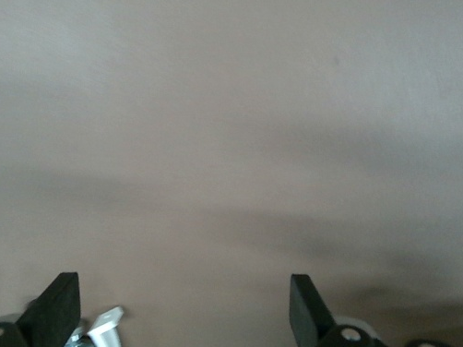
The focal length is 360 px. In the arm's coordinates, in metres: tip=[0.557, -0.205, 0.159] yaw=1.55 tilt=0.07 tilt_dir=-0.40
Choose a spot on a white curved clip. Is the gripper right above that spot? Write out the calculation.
White curved clip: at (102, 332)
Spot straight below the gripper: (200, 200)
Error right in the image: about -0.092 m
Error up in the image: about -0.122 m
Image right, in the arm's axes = (cos(yaw), sin(yaw)) = (cos(1.55), sin(1.55)) = (0.021, 1.000)
Image up, in the arm's axes = (-sin(yaw), cos(yaw)) = (-1.000, 0.021)
Move = error right * image right + error up * image up = -0.092 * (0.021, 1.000) + (-0.122) * (-1.000, 0.021) = (0.120, -0.095) m
New position = tip + move = (0.557, -0.205) + (0.120, -0.095) = (0.677, -0.300) m
Distance to move = sqrt(0.120^2 + (-0.095)^2) = 0.153 m
Lined up (within 0.02 m)? 0.153 >= 0.02, so no
